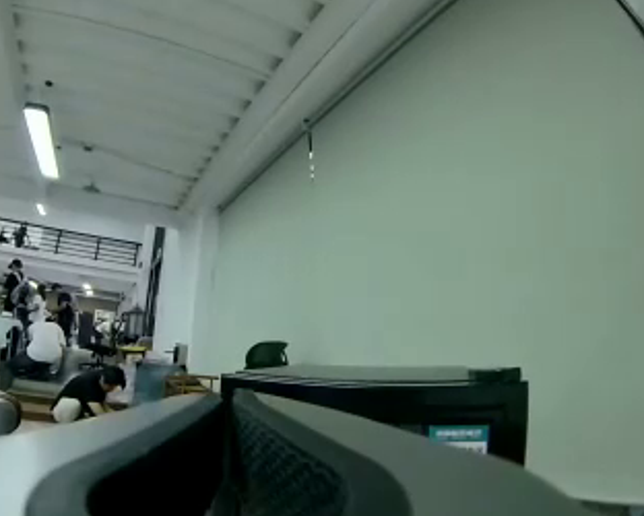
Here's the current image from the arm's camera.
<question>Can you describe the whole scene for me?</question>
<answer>The camera looks up across a large indoor space with a white ceiling, lit light fixtures and a big pale green wall on the right. A black box-like object with a blue and white label stands just beyond the gripper. On the left, several people are standing or crouching among equipment, with a railed upper level above them.</answer>
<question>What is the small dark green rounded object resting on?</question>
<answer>It appears to rest on top of the large black box-like object by the wall.</answer>
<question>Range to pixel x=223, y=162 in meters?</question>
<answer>about 2.72m</answer>
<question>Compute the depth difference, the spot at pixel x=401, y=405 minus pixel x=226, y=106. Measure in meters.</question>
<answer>about -1.93m</answer>
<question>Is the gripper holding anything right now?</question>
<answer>No, nothing can be seen held between the gripper's fingers.</answer>
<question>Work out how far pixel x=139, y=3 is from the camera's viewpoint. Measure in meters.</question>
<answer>about 1.28m</answer>
